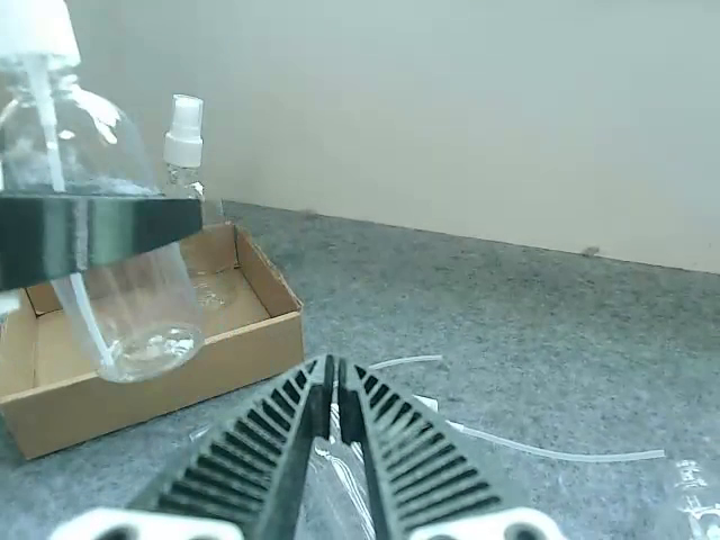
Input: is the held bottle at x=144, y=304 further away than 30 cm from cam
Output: No.
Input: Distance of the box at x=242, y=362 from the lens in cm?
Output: About 29.1 cm.
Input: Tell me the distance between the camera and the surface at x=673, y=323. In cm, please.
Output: About 35.2 cm.
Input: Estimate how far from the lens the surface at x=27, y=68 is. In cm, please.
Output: About 13.3 cm.
